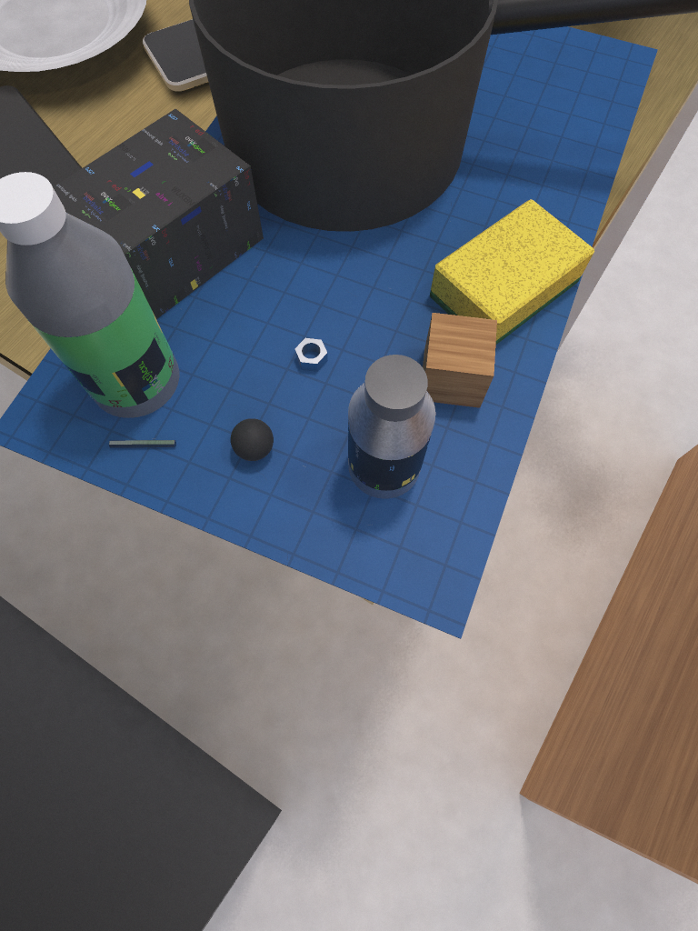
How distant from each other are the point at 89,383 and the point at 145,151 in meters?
0.17

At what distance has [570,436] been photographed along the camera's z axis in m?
1.31

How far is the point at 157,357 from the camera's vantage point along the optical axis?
1.196 feet

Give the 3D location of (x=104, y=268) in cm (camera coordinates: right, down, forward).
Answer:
(-12.1, -9.7, 29.5)

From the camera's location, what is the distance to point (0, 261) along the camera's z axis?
0.45 meters

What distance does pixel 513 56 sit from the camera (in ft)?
1.74

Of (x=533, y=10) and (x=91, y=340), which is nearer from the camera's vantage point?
(x=91, y=340)

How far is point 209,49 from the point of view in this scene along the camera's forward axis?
0.37 m

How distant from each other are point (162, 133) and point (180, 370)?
0.521 ft

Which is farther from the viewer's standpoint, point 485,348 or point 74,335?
point 485,348

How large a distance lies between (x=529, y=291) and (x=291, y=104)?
18.8 centimetres

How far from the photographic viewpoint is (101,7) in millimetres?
553

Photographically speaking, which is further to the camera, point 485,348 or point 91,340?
point 485,348

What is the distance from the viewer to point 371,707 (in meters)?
1.10

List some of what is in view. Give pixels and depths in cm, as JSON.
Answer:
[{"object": "sponge", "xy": [511, 269], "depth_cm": 39.9}]

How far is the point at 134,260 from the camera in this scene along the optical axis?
0.37 meters

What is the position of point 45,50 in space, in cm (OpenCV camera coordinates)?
(-26.9, -36.9, 53.0)

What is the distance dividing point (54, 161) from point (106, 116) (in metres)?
0.07
